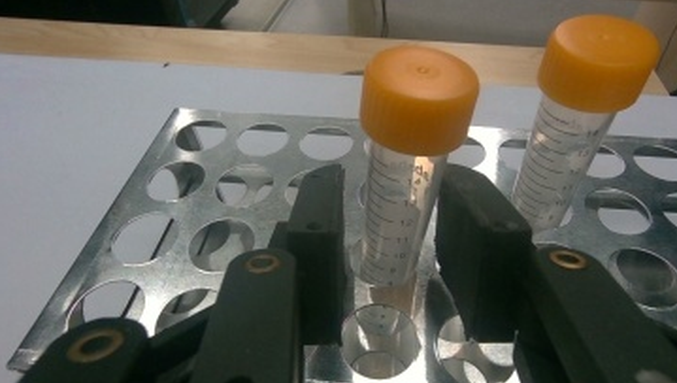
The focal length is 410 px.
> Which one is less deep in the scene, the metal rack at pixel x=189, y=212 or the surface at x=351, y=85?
the metal rack at pixel x=189, y=212
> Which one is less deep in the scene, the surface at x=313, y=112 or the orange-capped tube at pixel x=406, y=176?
the orange-capped tube at pixel x=406, y=176
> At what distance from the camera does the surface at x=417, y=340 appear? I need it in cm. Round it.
9 cm
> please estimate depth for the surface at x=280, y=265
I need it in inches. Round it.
3 in
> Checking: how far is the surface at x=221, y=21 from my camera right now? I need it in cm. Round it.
193 cm
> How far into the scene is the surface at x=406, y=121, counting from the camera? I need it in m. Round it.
0.06 m
